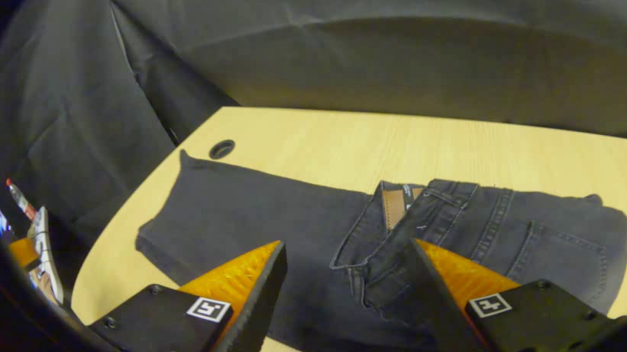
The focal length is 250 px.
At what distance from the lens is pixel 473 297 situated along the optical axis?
0.250ft

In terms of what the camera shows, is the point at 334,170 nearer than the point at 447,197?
No

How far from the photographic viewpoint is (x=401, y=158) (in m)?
0.327

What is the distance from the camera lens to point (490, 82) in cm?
26.7

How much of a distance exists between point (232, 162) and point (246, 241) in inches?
7.44

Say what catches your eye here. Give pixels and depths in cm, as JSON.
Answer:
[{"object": "cuffs", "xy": [189, 202], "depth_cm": 34.5}, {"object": "wooden table", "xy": [387, 144], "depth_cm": 35.5}, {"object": "waist", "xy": [465, 228], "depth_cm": 18.7}]

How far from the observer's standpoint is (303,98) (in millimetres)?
454

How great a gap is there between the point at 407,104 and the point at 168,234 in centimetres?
44.2

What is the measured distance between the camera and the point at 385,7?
0.795ft

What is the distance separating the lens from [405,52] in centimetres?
29.0

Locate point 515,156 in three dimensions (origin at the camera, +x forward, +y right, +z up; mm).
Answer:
(267, 290, 22)

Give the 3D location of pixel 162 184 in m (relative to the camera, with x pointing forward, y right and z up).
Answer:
(0.410, -0.293, -0.028)

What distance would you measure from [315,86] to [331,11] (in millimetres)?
163

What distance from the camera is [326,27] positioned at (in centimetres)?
30.4

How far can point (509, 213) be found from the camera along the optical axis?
18.0 centimetres

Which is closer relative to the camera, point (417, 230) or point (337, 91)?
point (417, 230)

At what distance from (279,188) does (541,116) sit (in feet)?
1.441

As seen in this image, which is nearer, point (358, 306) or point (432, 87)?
point (358, 306)
